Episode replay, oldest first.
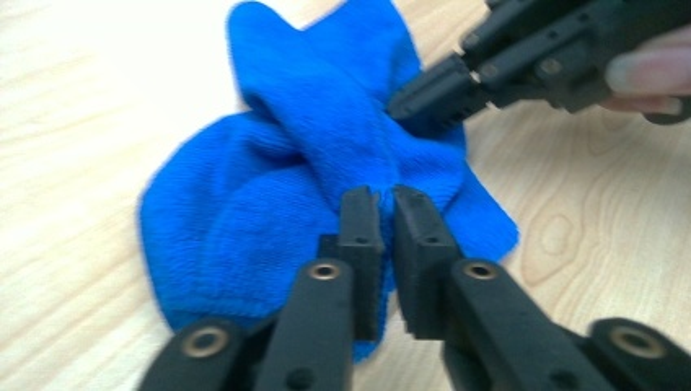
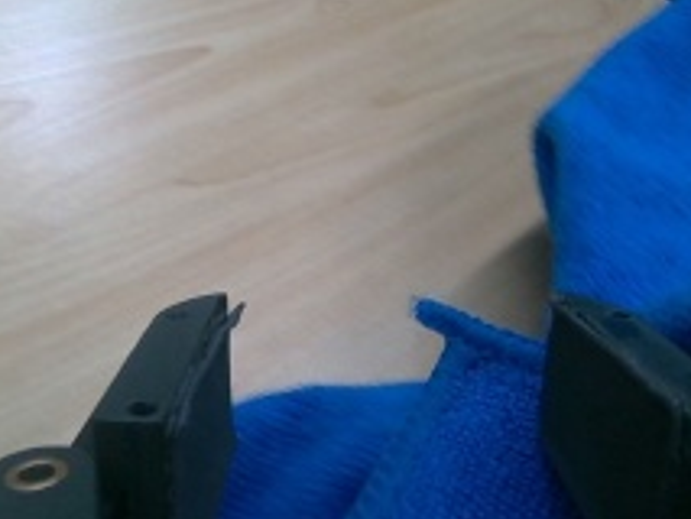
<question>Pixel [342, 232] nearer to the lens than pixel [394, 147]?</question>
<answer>Yes.</answer>
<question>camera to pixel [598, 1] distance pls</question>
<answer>0.410 meters.</answer>
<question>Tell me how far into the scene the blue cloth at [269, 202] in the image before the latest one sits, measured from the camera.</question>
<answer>0.118 meters.</answer>
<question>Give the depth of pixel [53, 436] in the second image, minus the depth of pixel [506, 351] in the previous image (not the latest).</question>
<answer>0.090 meters.</answer>
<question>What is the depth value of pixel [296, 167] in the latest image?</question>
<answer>0.225 meters.</answer>
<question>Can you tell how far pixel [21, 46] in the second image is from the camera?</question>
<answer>0.224 meters.</answer>
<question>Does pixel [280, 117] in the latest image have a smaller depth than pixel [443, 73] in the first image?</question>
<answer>No.</answer>
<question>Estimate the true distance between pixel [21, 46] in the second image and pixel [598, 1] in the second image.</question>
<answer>0.316 meters.</answer>
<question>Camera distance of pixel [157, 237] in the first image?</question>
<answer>0.104 meters.</answer>
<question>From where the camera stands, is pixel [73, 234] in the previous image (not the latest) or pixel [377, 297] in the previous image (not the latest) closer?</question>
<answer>Pixel [377, 297] in the previous image (not the latest).</answer>
